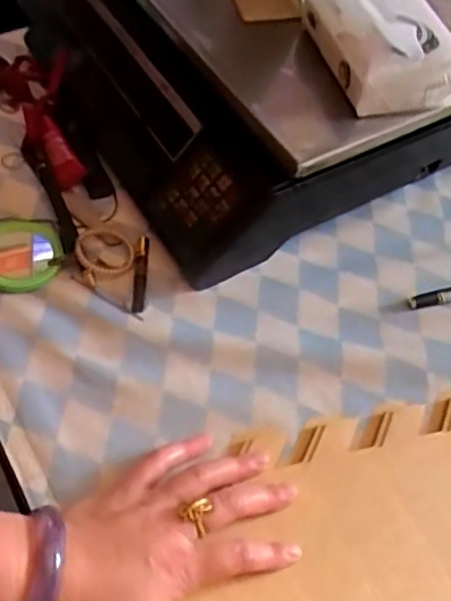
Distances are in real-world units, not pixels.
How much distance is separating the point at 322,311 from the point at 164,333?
4.95 inches

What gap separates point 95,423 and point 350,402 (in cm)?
18.0

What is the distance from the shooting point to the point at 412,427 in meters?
0.470

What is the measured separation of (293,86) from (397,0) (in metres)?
0.105

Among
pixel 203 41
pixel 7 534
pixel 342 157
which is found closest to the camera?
pixel 7 534

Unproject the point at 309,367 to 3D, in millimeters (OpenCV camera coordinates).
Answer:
(62, 50, 491)

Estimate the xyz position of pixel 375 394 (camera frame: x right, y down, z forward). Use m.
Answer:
(0.110, 0.069, 0.484)

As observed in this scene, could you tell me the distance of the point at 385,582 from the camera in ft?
1.335

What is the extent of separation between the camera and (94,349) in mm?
483

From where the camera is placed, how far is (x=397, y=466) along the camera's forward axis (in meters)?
0.449

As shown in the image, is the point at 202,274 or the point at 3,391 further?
the point at 202,274

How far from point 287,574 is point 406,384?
166 millimetres

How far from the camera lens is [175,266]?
530 millimetres

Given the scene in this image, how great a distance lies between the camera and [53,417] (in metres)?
0.455

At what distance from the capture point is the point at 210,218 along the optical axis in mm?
511

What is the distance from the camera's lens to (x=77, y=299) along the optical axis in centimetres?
50.8

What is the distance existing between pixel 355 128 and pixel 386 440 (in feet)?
0.747

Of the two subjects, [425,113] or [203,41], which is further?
[203,41]

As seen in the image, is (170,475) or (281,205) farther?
(281,205)

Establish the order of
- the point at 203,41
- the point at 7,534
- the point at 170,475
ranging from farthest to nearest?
the point at 203,41 → the point at 170,475 → the point at 7,534

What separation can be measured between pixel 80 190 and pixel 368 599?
1.289 feet

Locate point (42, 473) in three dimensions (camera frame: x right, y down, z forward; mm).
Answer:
(-118, 111, 428)

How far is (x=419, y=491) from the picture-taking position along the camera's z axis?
0.438 m
